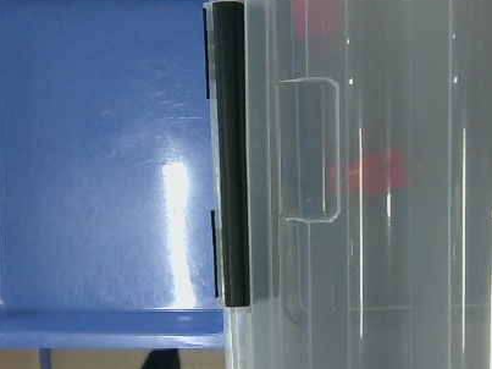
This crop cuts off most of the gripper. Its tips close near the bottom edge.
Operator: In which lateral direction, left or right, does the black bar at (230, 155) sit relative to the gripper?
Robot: From what I can see, left.
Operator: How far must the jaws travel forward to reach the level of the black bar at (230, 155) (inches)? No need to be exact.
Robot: I'd say 7 in.
